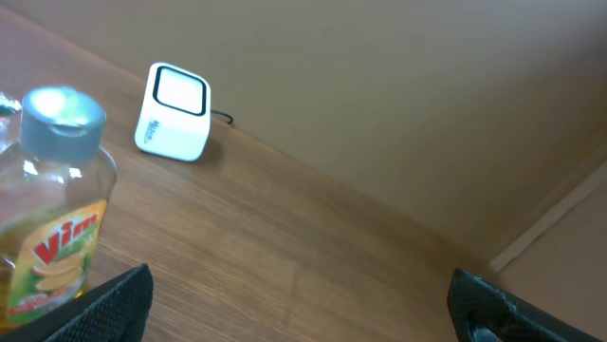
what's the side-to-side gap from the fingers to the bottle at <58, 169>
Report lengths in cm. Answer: Measured left/right from the fingertips, the bottle at <58, 169> sits 11.7 cm to the left.
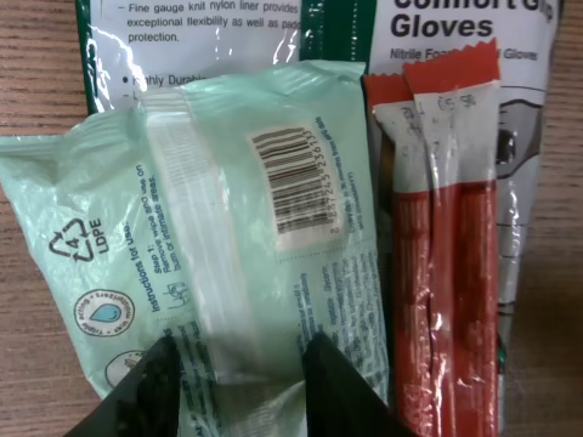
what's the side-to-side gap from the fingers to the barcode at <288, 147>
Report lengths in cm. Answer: Measured left/right from the fingertips, the barcode at <288, 147> sits 1.0 cm to the right.
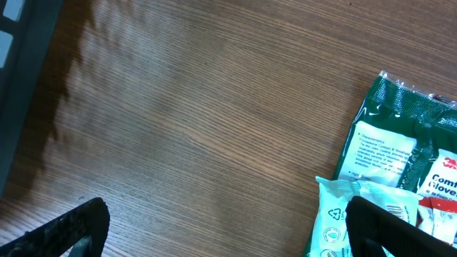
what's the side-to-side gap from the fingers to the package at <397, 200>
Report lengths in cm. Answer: Measured left/right from the fingertips, the package at <397, 200> sits 13.8 cm to the right.
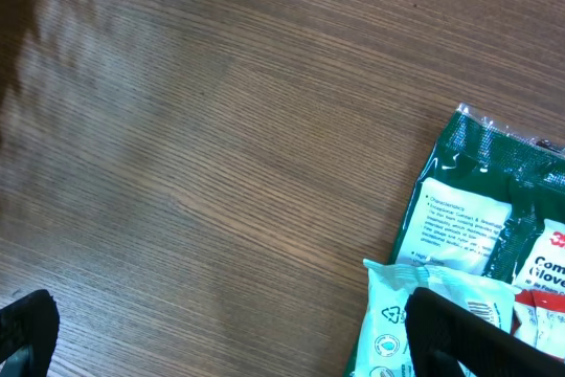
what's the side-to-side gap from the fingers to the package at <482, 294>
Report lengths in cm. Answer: Measured left/right from the fingertips, the package at <482, 294> sits 13.9 cm to the right.
